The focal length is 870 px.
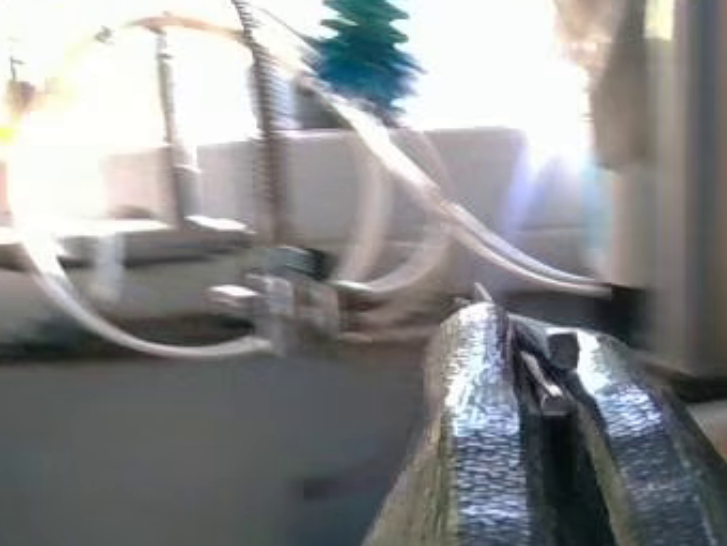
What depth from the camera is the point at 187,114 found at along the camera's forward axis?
593 mm

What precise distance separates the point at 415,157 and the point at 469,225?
0.059 meters

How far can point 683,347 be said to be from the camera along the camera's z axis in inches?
16.04

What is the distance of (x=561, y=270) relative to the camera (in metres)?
0.582

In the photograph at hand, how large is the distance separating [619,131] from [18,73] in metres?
0.386

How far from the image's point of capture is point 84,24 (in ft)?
1.941

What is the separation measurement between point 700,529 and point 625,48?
0.445m

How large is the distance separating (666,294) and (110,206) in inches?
14.56

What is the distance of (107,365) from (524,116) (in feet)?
1.069

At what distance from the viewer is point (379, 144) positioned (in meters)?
0.556

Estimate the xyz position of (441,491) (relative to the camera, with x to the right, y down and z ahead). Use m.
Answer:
(0.006, 0.016, 0.064)

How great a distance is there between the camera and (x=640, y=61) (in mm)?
457

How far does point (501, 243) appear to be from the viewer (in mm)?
588

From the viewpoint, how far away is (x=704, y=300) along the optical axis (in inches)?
15.71

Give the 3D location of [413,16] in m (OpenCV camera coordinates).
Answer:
(0.027, -0.132, 0.449)

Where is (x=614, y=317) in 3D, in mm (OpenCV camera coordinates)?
(156, 28, 520)

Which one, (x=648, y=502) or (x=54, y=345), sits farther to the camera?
(x=54, y=345)

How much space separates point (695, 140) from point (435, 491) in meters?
0.371

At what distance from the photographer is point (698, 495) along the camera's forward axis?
62 mm
